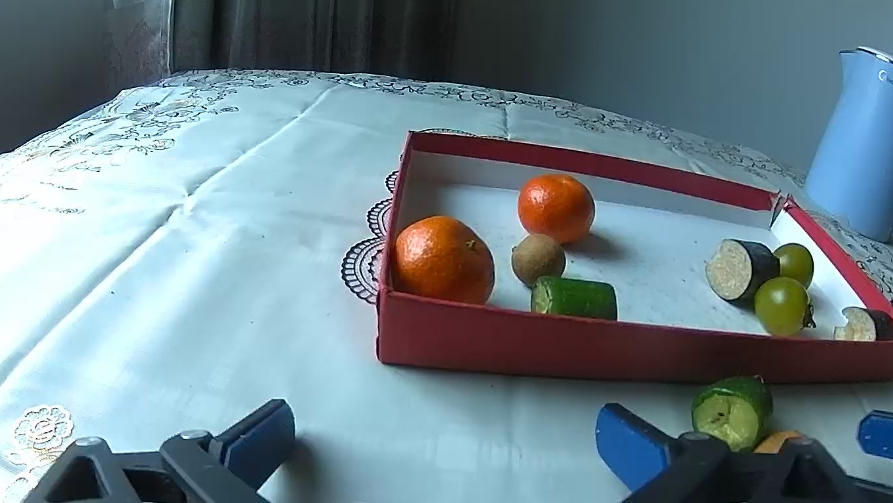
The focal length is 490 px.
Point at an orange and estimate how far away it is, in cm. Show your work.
Position in the image: (439, 260)
Opposite edges: (394, 250), (493, 264)
Size in pixels = sqrt((493 - 394)^2 + (264 - 250)^2) = 100 px
True size: about 4.0 cm
Distance = focal length * true size / size in pixels = 490 * 4.0 / 100 = 19.6 cm
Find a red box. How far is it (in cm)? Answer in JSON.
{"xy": [661, 221], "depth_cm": 33.0}
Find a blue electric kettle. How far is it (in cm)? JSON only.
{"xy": [857, 168], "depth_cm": 42.8}
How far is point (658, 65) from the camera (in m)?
1.051
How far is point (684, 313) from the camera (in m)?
0.241
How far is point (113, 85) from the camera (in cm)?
62.3
